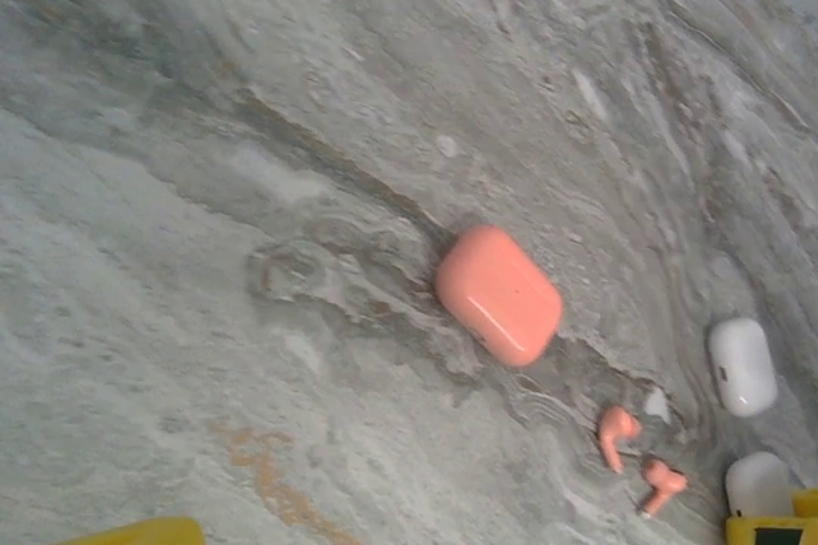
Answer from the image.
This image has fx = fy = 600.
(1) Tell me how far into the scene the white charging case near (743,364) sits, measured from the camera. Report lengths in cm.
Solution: 35.7
